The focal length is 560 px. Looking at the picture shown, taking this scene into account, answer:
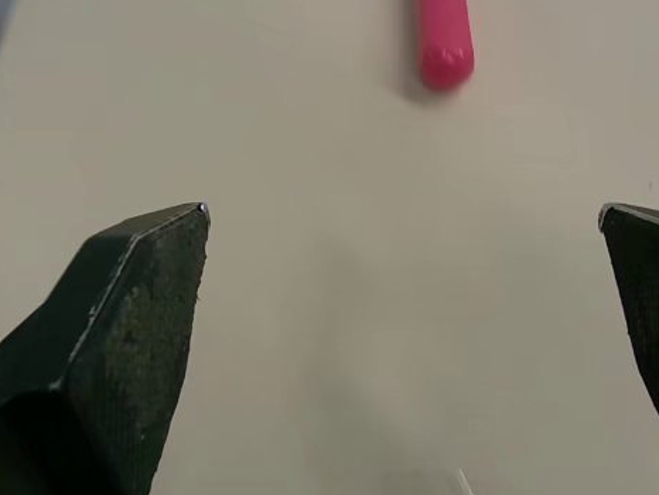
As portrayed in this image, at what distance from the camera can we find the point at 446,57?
201mm

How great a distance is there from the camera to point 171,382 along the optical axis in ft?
0.259

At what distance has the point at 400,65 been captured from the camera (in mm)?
214

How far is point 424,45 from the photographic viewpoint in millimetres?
206

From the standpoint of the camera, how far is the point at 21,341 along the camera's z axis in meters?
0.060

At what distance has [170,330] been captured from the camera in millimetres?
80

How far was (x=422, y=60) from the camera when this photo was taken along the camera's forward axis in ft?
0.678

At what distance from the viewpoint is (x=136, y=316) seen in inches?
2.70

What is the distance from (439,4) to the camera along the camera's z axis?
0.704 ft
